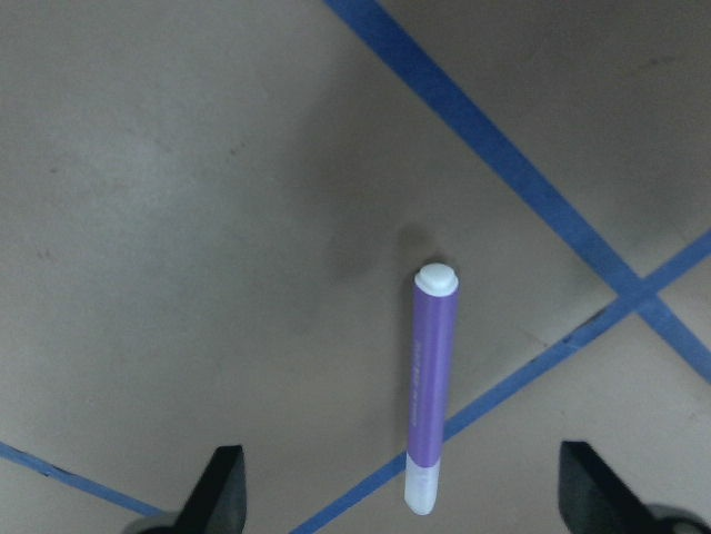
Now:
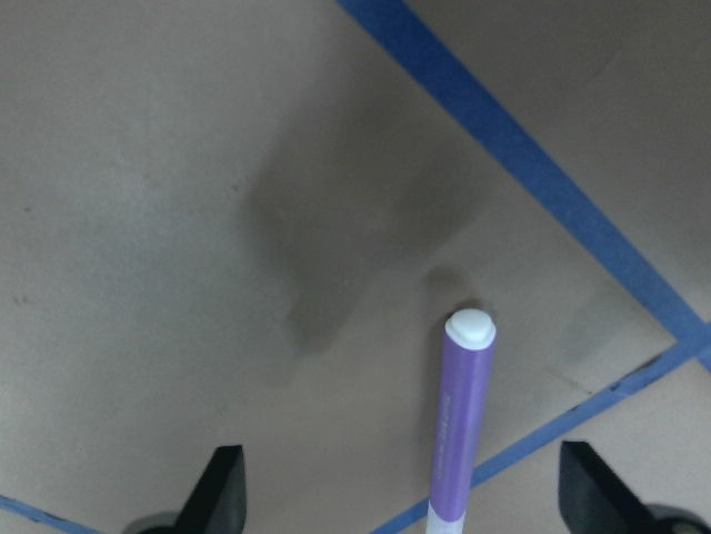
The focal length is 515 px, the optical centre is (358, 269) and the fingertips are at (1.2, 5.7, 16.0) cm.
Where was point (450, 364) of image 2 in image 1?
[419, 312]
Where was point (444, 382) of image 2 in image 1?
[415, 329]
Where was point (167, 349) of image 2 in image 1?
[171, 302]
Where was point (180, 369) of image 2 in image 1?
[183, 322]
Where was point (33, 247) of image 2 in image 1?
[57, 205]
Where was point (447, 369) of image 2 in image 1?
[417, 318]
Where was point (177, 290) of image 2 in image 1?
[181, 246]
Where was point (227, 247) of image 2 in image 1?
[225, 206]
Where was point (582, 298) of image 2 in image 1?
[534, 255]
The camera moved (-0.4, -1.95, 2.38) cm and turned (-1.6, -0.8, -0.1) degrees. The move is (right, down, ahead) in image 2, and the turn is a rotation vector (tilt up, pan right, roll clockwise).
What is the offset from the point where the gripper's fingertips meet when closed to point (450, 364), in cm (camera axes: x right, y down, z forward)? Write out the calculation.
Match in image 1: (419, 312)
Lens distortion: small
Corrected for the turn = (419, 312) rotated by (1.6, 0.8, 0.1) degrees = (426, 298)
Shift in y = 298 - 364 = -66 px
Pixels from centre = 298 - 269 = 29 px
Depth = (focal length × move down - pixels from centre × move ahead) / shift = (515 × (-1.95) - 29 × 2.38) / (-66) = (-1004.25 - 69.02) / (-66) = -1073.27 / (-66) = 16.3 cm
Right of the camera = (x - centre x) × depth / focal length = (450 - 358) × 16.3 / 515 = 2.9 cm
Down from the camera = (y - centre y) × depth / focal length = (364 - 269) × 16.3 / 515 = 3.0 cm
From the fingertips = (right, down, depth) - fingertips = (2.9, 3.0, 16.3) - (1.2, 5.7, 16.0) = (1.7, -2.7, 0.3) cm
Would the fingertips close on that exact spot? no
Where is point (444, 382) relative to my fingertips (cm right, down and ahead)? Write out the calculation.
Match in image 1: (415, 329)
Lens distortion: small
Corrected for the turn = (415, 329) rotated by (1.6, 0.8, 0.1) degrees = (422, 315)
Shift in y = 315 - 382 = -67 px
Pixels from centre = 315 - 269 = 46 px
Depth = (focal length × move down - pixels from centre × move ahead) / shift = (515 × (-1.95) - 46 × 2.38) / (-67) = (-1004.25 - 109.48) / (-67) = -1113.73 / (-67) = 16.6 cm
Right of the camera = (x - centre x) × depth / focal length = (444 - 358) × 16.6 / 515 = 2.8 cm
Down from the camera = (y - centre y) × depth / focal length = (382 - 269) × 16.6 / 515 = 3.6 cm
From the fingertips = (right, down, depth) - fingertips = (2.8, 3.6, 16.6) - (1.2, 5.7, 16.0) = (1.6, -2.1, 0.6) cm
Would the fingertips close on that exact spot? no
